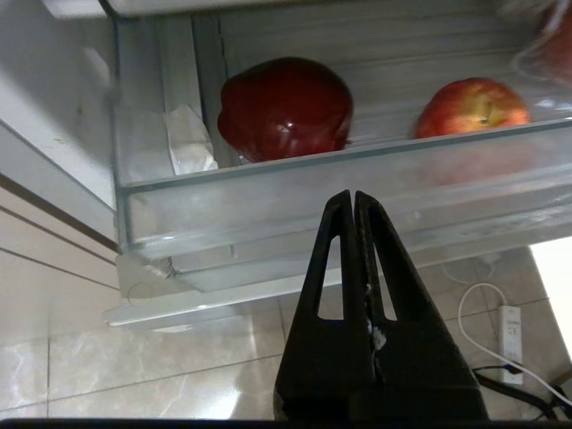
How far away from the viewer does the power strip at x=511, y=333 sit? roughly 108.6 cm
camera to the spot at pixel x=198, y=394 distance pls roughly 102.6 cm
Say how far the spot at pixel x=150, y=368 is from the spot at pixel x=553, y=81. roughly 106.1 cm
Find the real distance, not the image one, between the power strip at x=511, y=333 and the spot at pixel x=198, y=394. roughly 89.8 cm
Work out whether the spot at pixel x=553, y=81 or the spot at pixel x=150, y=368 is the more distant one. the spot at pixel x=150, y=368
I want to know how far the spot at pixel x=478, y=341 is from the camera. roughly 107.4 cm
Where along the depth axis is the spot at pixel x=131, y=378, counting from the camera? roughly 103.1 cm
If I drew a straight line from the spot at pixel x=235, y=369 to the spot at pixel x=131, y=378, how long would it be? roughly 26.2 cm
